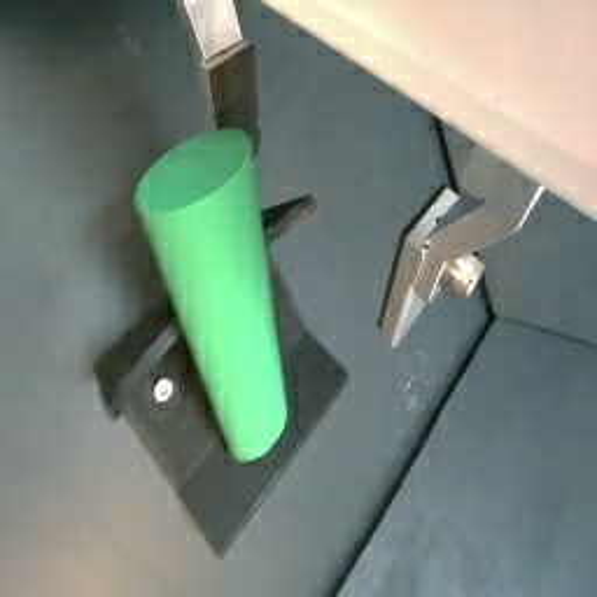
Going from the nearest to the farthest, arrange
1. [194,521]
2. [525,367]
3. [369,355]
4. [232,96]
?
[232,96]
[194,521]
[369,355]
[525,367]

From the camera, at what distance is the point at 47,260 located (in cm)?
19.0

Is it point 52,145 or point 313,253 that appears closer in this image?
point 52,145

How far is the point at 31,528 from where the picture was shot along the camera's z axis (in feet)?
0.623

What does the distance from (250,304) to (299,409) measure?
4.25 inches

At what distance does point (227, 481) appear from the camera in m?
0.225

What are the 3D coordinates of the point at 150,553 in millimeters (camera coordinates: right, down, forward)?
(-87, 118, 222)

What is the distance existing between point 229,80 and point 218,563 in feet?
0.753

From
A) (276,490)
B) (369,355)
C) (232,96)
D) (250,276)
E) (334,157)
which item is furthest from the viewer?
(369,355)

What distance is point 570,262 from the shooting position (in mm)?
365

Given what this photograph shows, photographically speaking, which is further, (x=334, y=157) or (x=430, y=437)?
(x=430, y=437)

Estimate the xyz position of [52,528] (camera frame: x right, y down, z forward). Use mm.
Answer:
(-129, 93, 195)

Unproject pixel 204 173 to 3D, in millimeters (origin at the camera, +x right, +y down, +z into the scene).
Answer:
(-29, -31, 122)

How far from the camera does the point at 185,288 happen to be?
0.134 metres

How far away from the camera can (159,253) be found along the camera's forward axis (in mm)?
126

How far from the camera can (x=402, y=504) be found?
1.045 feet

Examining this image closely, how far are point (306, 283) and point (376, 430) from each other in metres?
0.124

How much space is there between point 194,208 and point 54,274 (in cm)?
12.4

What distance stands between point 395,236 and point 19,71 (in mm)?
276

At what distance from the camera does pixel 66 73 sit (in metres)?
0.192

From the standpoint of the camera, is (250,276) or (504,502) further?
(504,502)

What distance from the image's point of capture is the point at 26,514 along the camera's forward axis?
18.9cm

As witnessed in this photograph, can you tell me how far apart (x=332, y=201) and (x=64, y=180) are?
182 millimetres
